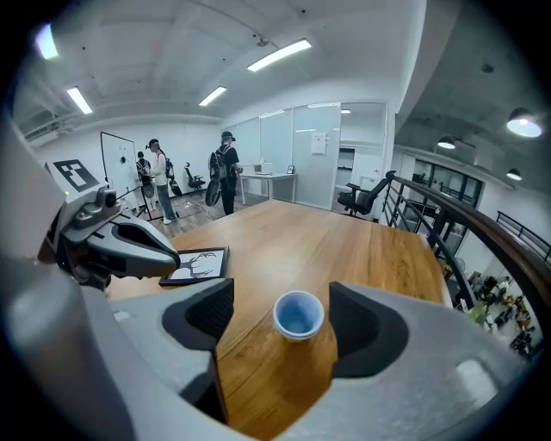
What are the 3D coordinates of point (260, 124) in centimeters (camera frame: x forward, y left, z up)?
(334.6, 49.5, 277.4)

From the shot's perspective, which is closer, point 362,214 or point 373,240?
point 373,240

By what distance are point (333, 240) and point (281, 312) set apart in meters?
0.37

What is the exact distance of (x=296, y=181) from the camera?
3.29 m

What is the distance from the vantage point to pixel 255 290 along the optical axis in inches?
11.87

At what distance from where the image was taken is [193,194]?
4554 mm

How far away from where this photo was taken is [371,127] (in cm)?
317.6

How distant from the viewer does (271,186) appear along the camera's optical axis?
2.65 m

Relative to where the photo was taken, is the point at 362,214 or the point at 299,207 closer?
the point at 299,207

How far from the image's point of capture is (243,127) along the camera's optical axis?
3.76 m

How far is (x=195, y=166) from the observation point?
4.37 metres

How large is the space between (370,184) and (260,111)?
4321 mm

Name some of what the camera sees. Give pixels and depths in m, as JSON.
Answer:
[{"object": "blue cup", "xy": [299, 316], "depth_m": 0.200}]

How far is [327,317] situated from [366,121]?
17.346ft

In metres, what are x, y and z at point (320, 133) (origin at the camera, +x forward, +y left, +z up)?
(2.539, -0.969, 1.890)

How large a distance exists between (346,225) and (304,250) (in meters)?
0.30

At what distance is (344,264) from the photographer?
0.37 m

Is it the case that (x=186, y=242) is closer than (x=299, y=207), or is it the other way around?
(x=186, y=242)
